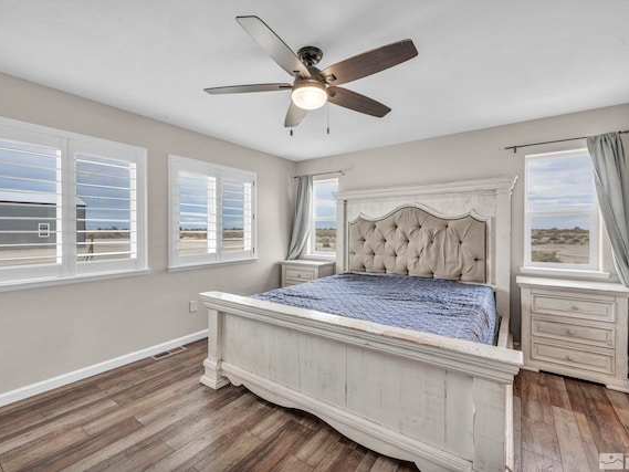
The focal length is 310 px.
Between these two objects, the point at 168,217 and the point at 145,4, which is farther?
the point at 168,217

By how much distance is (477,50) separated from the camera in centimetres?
189

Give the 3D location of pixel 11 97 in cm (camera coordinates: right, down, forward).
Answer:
(-220, -101, 221)

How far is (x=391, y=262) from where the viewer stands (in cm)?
364

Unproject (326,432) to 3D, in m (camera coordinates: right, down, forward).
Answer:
(0.07, 1.21, 1.88)

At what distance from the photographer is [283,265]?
4.49 metres

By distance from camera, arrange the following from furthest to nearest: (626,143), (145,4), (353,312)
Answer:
(626,143), (353,312), (145,4)

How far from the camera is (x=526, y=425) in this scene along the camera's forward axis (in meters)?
1.97

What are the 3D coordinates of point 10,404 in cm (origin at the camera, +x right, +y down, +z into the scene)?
(-218, 121, 218)

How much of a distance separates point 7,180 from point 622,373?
4842 millimetres

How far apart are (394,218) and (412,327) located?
6.98 ft

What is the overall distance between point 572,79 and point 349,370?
8.55 feet

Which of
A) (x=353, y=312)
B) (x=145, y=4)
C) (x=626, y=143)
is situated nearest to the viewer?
(x=145, y=4)

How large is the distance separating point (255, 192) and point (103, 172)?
1813 mm

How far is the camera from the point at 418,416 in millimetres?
1546

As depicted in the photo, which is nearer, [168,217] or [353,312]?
[353,312]

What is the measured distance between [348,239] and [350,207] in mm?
431

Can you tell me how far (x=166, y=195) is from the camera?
3.15 m

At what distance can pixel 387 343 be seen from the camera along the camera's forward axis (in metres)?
1.56

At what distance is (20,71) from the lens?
7.02ft

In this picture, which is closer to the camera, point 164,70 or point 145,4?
point 145,4

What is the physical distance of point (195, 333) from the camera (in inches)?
135

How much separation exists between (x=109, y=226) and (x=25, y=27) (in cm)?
151
